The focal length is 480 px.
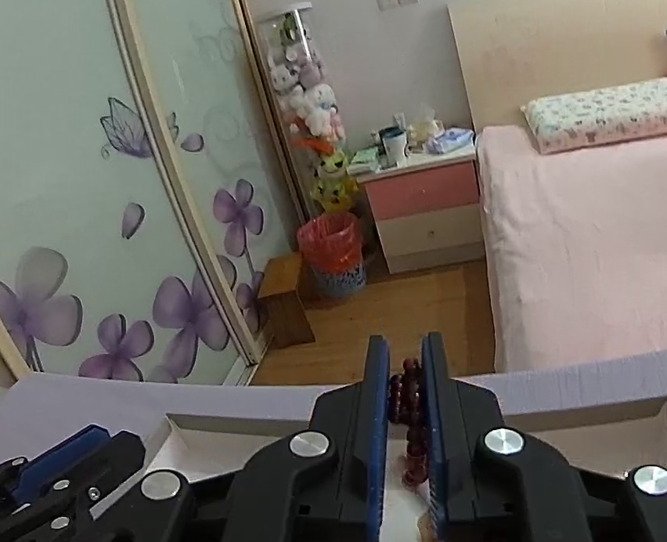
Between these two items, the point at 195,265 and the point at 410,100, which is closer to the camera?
the point at 195,265

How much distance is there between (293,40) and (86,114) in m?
0.995

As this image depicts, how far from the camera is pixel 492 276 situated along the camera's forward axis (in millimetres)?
1188

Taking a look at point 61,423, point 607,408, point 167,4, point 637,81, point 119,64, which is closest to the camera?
point 607,408

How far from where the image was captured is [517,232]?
44.38 inches

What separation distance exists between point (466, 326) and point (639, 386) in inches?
53.34

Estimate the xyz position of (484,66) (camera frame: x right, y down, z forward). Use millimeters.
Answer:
(608, -841, 1801)

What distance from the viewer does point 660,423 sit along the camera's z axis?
0.204 m

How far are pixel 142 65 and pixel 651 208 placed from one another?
4.901 feet

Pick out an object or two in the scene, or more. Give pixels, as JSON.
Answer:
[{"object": "dark red bead necklace", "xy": [416, 426]}]

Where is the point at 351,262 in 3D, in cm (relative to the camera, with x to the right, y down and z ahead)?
(7.4, -3.3, 195.1)

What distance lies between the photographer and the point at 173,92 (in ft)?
4.904

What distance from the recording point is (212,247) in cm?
163.5

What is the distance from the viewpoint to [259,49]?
2.053m

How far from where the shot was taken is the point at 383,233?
1.967m

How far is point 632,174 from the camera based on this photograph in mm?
1175

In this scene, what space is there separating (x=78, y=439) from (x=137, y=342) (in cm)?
114.6

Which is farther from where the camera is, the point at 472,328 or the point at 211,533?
the point at 472,328
